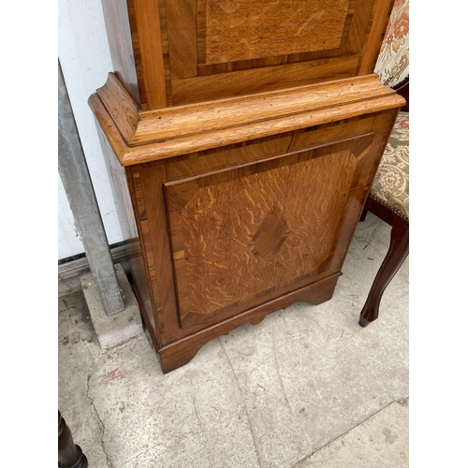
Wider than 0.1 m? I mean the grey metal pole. No
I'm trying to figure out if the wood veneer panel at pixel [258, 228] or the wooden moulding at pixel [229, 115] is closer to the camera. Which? wooden moulding
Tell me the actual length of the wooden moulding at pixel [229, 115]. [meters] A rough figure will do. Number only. 0.51
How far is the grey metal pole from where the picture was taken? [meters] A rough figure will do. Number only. 1.14
